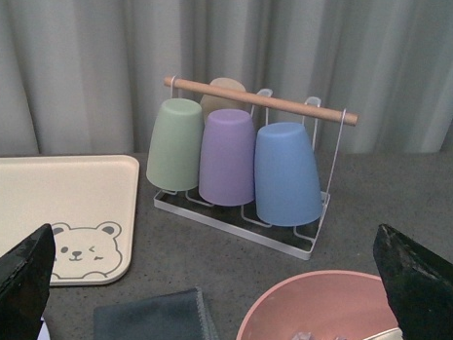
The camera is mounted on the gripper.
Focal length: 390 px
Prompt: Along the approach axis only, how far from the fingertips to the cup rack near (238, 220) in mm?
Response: 335

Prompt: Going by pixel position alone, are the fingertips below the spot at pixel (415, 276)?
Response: no

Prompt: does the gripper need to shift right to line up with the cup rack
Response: yes

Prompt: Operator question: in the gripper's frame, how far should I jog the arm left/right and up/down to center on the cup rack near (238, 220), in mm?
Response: right by 77 / down by 284

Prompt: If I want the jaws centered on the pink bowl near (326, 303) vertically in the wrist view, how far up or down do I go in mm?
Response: down by 227

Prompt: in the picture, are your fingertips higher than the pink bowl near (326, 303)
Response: yes

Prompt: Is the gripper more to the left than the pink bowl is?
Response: yes

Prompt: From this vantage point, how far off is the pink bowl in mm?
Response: 348

